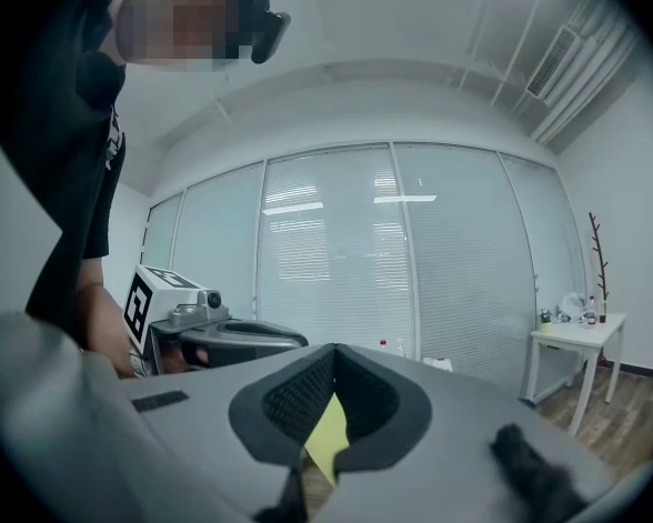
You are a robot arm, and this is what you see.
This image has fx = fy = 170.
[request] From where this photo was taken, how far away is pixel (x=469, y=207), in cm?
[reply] approximately 98.8 centimetres
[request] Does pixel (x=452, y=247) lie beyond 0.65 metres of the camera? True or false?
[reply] true
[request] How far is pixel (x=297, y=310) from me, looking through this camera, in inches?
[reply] approximately 44.3 inches
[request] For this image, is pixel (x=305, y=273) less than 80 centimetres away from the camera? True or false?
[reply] false
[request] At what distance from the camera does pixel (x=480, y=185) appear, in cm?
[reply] approximately 98.7 centimetres
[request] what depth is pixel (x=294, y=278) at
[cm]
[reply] approximately 116.3 centimetres
